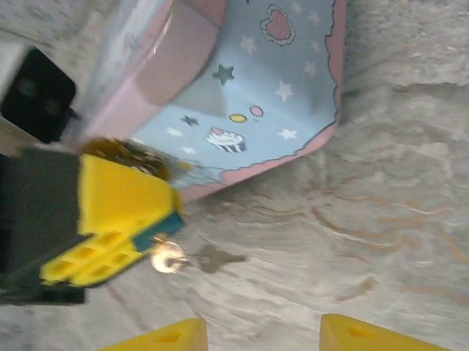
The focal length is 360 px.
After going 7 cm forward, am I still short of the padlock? Yes
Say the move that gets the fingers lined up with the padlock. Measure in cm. 6.6 to the left and 1.8 up
